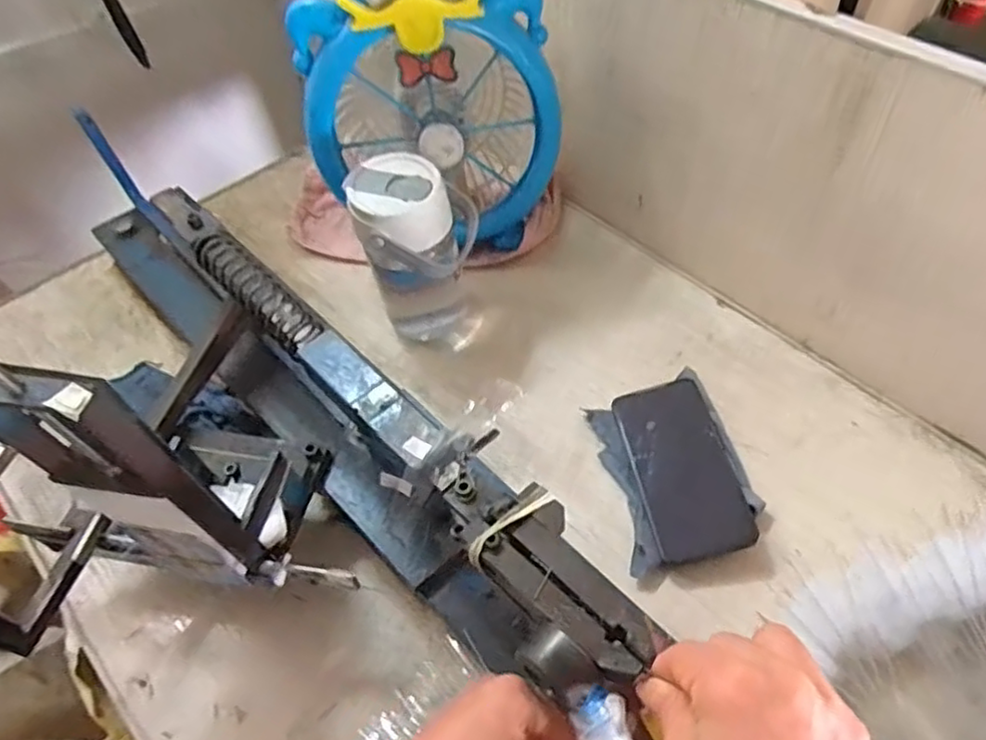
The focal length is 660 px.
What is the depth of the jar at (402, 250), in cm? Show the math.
Edges: (380, 154), (455, 348)
True span across the line of sight ≈ 18.8 cm
Span in pixels = √((455 − 380)² + (348 − 154)²) = 208 px
Depth = focal length × true span ÷ span in pixels = 660 × 18.8 ÷ 208 = 59.7 cm
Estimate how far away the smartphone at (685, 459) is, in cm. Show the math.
Edges: (658, 385), (716, 557)
True span across the line of sight ≈ 14.9 cm
Span in pixels = √((716 − 658)² + (557 − 385)²) = 182 px
Depth = focal length × true span ÷ span in pixels = 660 × 14.9 ÷ 182 = 54.0 cm
